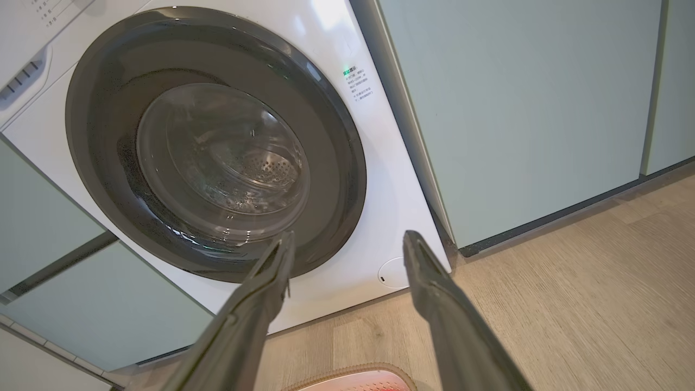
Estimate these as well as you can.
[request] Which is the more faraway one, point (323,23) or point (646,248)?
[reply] point (646,248)
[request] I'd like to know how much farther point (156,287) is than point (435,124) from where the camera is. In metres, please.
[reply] 0.172
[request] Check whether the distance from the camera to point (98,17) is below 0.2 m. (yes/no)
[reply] no
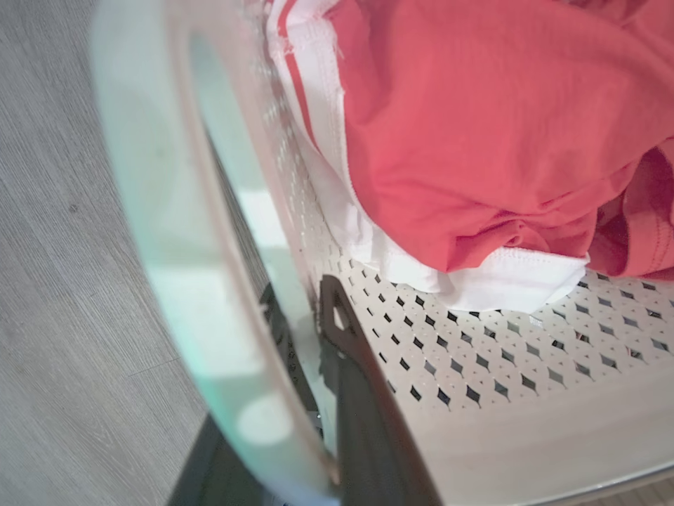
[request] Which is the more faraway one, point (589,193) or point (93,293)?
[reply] point (93,293)
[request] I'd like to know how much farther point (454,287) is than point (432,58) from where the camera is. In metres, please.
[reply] 0.058
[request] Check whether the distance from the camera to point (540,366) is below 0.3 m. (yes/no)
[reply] yes
